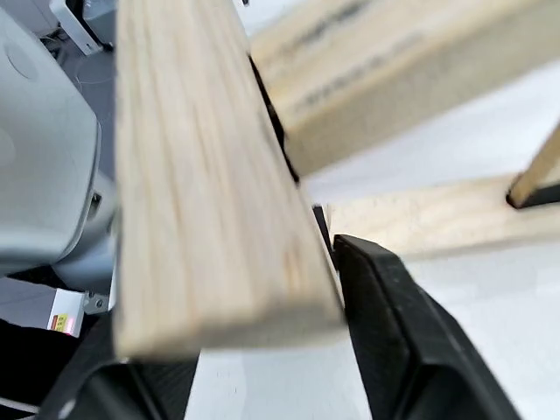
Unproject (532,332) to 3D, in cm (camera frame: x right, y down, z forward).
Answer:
(12.7, 5.4, 13.1)

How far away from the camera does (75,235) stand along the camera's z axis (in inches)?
6.35

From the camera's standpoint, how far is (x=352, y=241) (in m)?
0.078

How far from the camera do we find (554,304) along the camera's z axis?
0.132 meters

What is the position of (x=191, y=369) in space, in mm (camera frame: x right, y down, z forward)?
(-25, 42, 77)

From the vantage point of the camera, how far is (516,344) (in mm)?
131

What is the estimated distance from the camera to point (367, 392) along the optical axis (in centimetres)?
6.8

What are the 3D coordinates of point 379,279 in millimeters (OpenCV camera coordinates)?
(24, 13, 63)

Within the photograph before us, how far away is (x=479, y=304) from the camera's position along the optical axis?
139mm

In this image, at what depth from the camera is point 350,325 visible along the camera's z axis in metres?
0.077

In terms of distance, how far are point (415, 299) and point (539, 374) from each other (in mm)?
129

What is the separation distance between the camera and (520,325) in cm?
13.3

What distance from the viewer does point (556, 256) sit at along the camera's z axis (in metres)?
0.136
